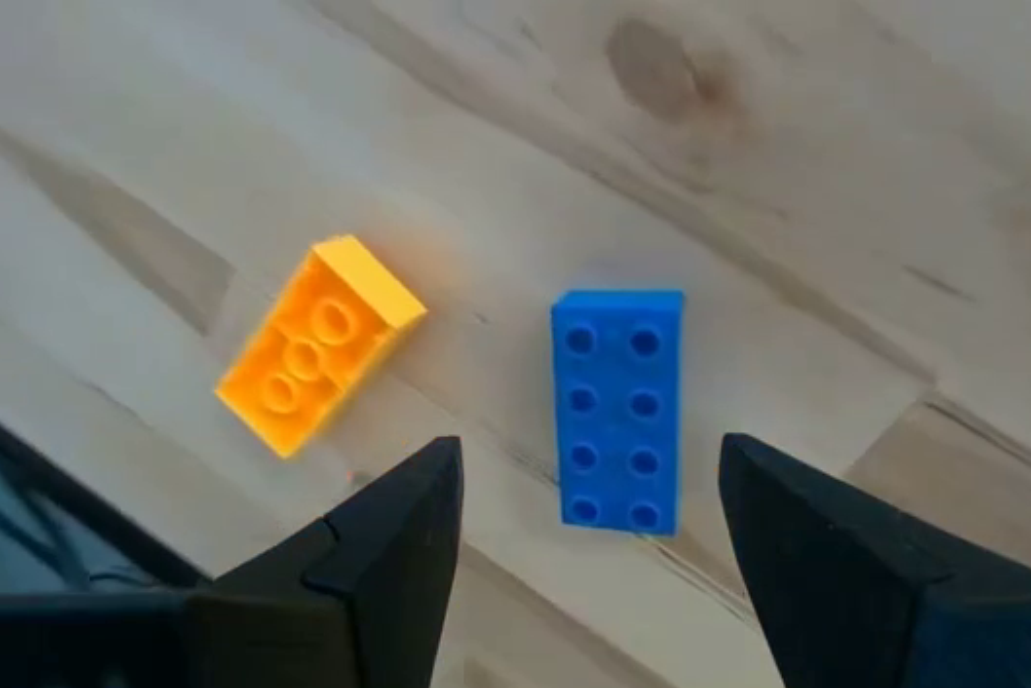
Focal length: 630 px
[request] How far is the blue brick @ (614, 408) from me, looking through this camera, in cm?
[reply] Approx. 15.9 cm
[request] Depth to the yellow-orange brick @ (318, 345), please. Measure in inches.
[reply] Approx. 7.0 in
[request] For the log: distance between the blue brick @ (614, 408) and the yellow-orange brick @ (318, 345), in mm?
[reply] Approx. 84 mm
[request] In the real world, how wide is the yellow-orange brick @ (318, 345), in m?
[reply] Approx. 0.032 m
